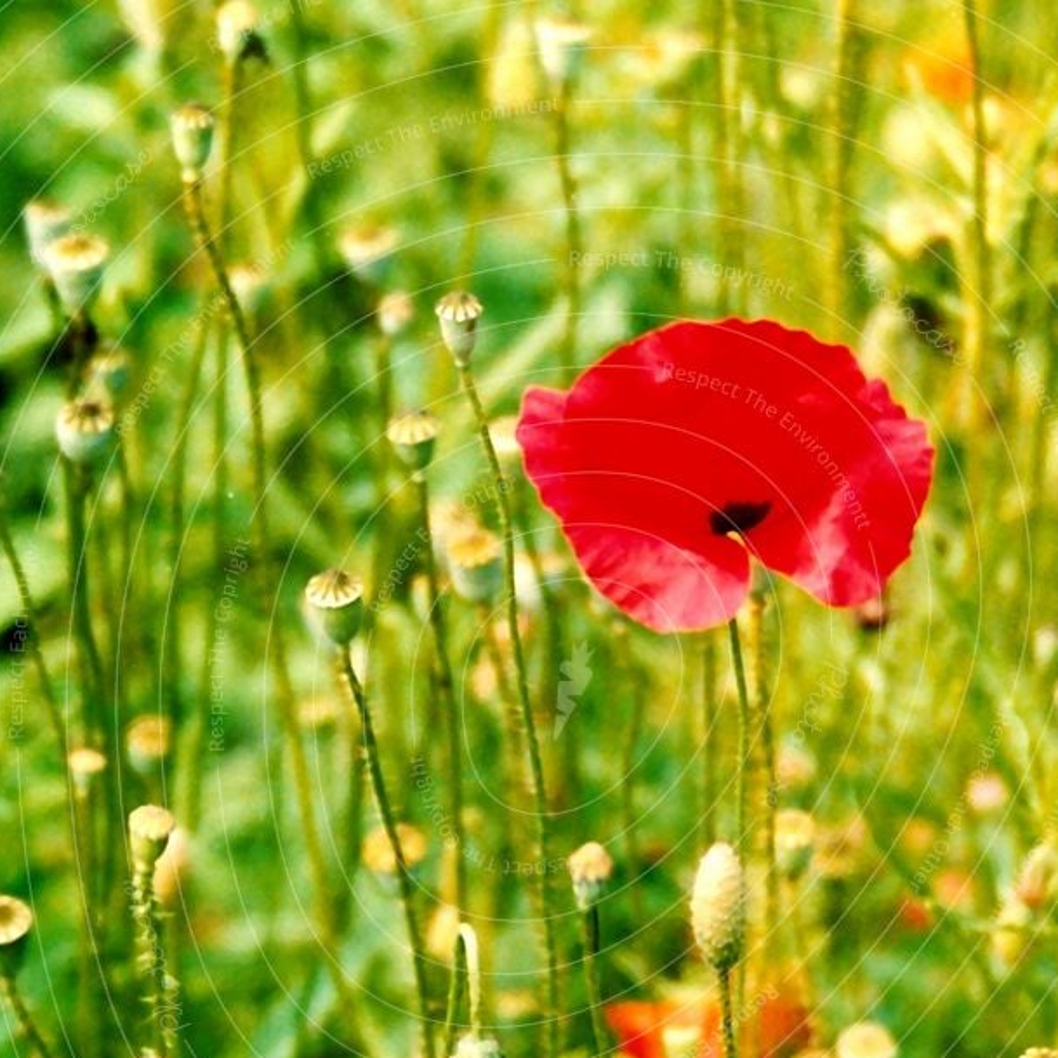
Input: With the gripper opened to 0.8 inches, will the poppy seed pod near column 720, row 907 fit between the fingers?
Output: yes
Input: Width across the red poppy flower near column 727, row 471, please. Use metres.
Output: 0.071 metres
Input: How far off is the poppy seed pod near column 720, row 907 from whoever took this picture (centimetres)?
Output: 56.3 centimetres
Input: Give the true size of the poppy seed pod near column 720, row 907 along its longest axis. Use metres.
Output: 0.022 metres
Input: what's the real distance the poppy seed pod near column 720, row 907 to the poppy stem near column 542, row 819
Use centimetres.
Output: 4.4 centimetres
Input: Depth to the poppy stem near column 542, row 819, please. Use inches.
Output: 23.3 inches
